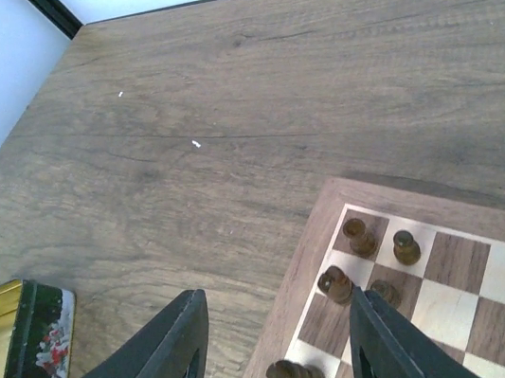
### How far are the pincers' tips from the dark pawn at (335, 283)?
Around 116 millimetres to the dark pawn at (335, 283).

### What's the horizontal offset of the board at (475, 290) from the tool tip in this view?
Best guess: 110 millimetres right.

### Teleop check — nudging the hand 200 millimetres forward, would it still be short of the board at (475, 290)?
no

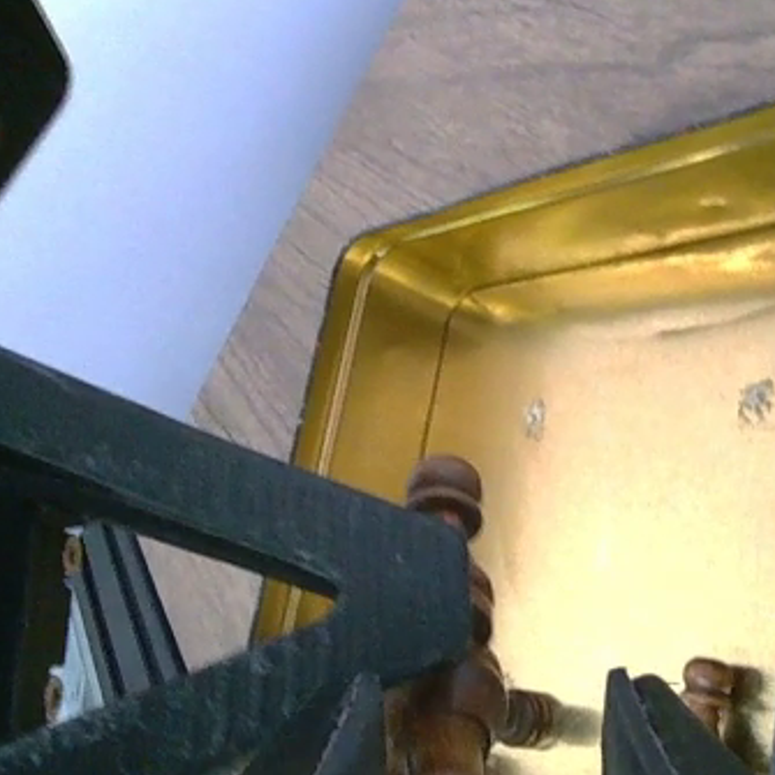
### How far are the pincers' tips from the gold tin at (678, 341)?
Around 168 millimetres to the gold tin at (678, 341).

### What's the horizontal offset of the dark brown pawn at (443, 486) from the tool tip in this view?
Best guess: 7 millimetres left.

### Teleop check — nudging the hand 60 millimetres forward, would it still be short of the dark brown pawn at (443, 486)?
no

